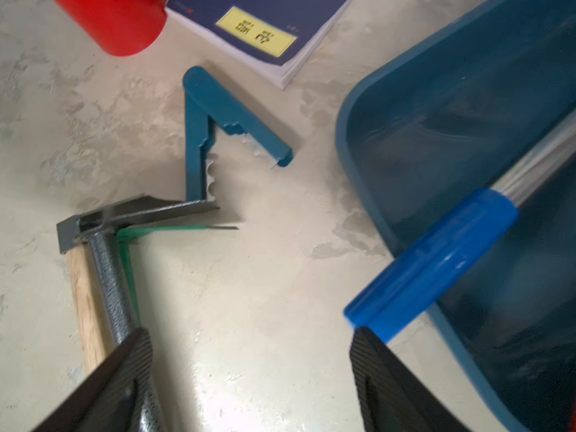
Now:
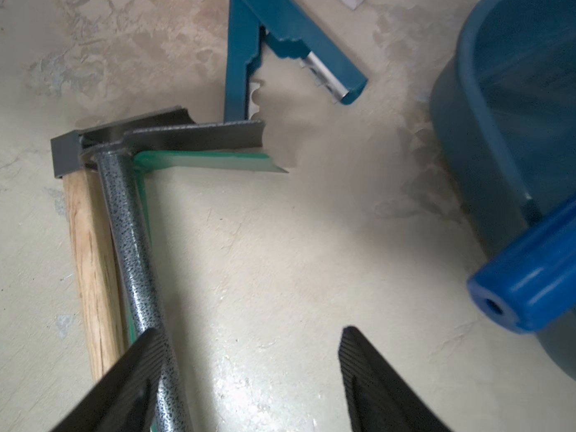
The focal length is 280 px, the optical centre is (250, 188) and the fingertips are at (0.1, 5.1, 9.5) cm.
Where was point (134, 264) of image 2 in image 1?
[118, 319]
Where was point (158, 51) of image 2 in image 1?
[137, 141]
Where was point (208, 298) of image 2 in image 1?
[185, 341]
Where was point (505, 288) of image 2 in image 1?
[355, 318]
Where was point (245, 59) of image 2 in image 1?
[199, 143]
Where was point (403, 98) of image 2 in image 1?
[328, 156]
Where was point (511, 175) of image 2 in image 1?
[380, 224]
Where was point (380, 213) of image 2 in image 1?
[318, 254]
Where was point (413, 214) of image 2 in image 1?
[345, 252]
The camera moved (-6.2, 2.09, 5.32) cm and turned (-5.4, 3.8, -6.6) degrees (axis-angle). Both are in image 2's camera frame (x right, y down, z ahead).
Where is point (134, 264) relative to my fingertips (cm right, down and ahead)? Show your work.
Same point in image 1: (118, 319)
Lens distortion: small
Corrected for the turn = (118, 319) rotated by (5.4, -3.8, 6.6) degrees = (87, 275)
Disparity in x = 87 - 134 = -47 px
Pixels from centre = 87 - 250 = -163 px
Depth = (focal length * move right - pixels from centre * move ahead) / disparity = (280 * (-6.2) - (-163) * 5.32) / (-47) = (-1736 - (-867.16)) / (-47) = -868.84 / (-47) = 18.5 cm
Right of the camera ≈ -7.7 cm
Down from the camera ≈ 4.7 cm
Offset = (right, down, depth) - fingertips = (-7.7, 4.7, 18.5) - (0.1, 5.1, 9.5) = (-7.8, -0.4, 9.0) cm
Would closing now pinch that exact spot? no
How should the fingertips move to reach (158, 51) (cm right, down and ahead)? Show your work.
Same point in image 1: (137, 141)
Lens distortion: small, but non-square pixels can throw off triangulation
Estimated depth ≈ 26.5 cm
Right of the camera ≈ -8.6 cm
Down from the camera ≈ -12.1 cm
Offset = (right, down, depth) - fingertips = (-8.6, -12.1, 26.5) - (0.1, 5.1, 9.5) = (-8.7, -17.2, 17.0) cm
Would closing now pinch that exact spot? no
